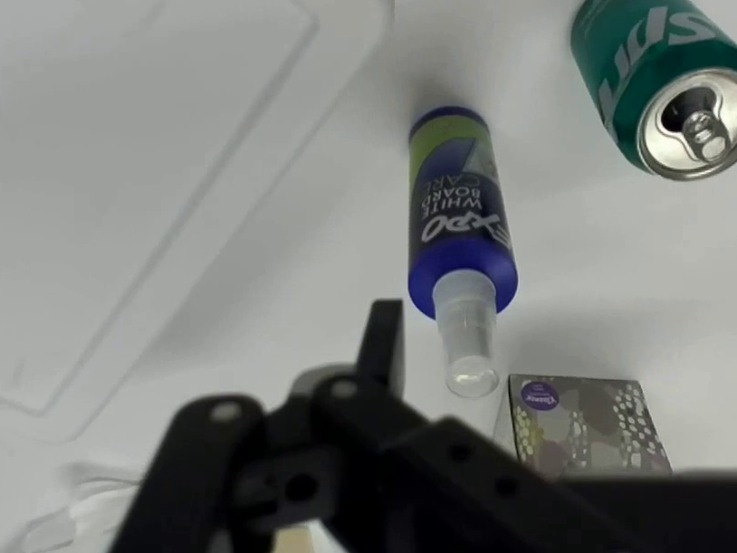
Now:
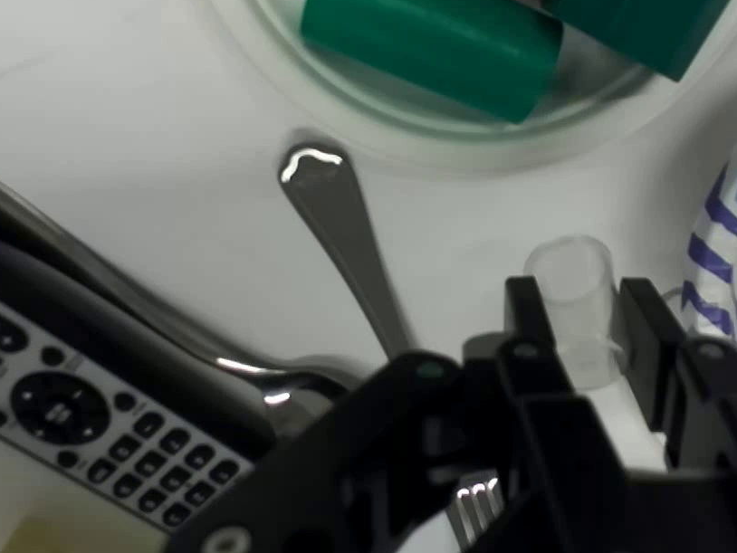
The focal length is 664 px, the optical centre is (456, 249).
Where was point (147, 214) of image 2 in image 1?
out of view
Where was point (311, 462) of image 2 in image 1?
on the gripper
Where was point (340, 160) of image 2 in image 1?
out of view
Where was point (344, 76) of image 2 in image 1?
out of view
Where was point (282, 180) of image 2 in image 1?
out of view
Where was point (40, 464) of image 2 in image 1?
out of view
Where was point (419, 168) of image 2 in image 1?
out of view
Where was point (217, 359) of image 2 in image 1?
out of view
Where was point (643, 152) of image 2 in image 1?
out of view
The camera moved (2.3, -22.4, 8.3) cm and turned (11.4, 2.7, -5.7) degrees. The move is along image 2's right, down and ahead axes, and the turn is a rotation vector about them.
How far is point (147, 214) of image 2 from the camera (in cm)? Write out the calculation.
Match in image 1: out of view, so can't triangulate
Depth: about 19.8 cm
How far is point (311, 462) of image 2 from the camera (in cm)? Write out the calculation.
Match in image 1: it moves with the camera, so can't triangulate
Depth: about 9.6 cm
